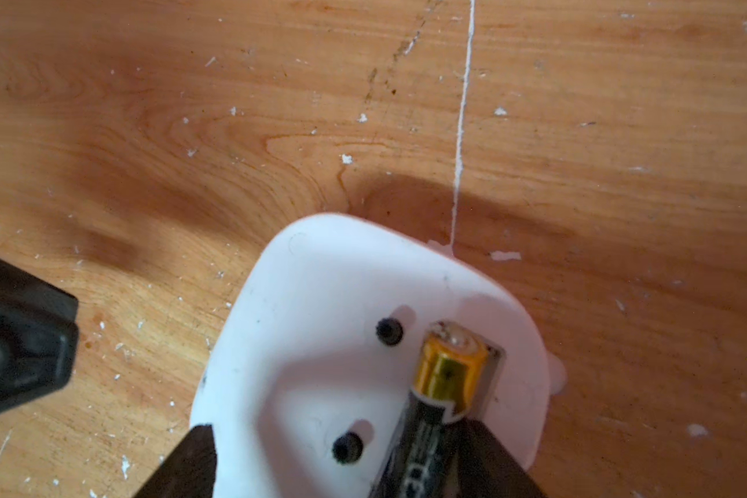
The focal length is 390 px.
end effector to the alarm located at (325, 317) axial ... 2.4cm
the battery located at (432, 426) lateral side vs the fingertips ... right
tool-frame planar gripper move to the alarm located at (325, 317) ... left: 0.5cm, up: 1.8cm
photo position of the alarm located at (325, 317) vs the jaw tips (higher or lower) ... higher
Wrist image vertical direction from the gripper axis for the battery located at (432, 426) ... up
